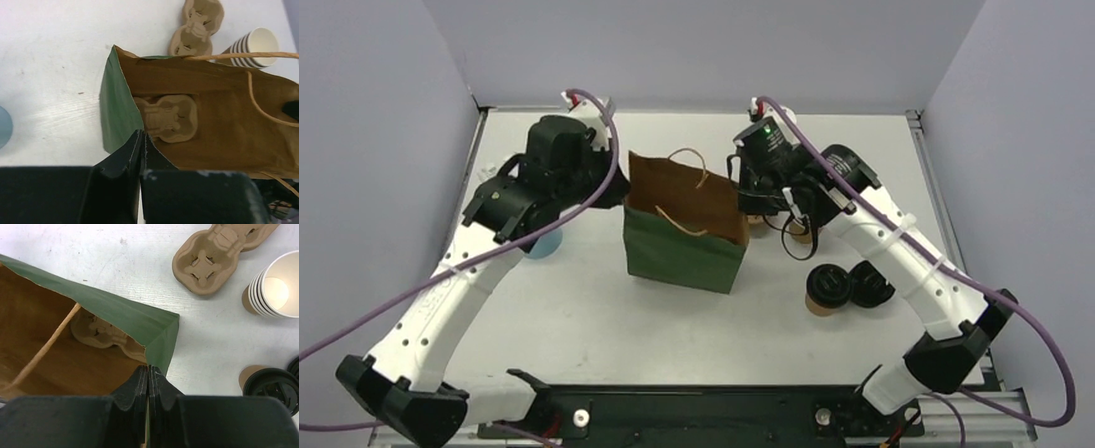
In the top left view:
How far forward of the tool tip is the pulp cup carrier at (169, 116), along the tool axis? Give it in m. 0.146 meters
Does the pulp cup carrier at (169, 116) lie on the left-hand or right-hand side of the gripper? Right
